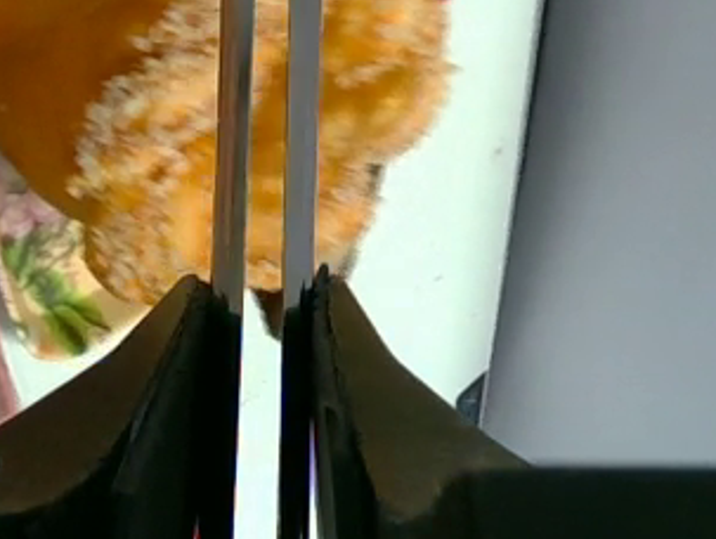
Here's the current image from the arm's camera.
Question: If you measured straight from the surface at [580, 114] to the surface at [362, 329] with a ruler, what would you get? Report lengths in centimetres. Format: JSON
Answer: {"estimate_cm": 43.9}

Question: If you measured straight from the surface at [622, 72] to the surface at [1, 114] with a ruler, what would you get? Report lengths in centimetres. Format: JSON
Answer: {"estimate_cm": 35.1}

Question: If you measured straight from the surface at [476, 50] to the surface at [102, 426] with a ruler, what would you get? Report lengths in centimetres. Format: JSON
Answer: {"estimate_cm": 39.2}

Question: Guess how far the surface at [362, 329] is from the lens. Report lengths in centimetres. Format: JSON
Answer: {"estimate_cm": 11.9}

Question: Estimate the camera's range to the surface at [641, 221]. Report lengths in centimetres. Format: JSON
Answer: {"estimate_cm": 53.5}

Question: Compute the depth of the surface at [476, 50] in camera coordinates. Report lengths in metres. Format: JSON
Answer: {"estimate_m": 0.449}

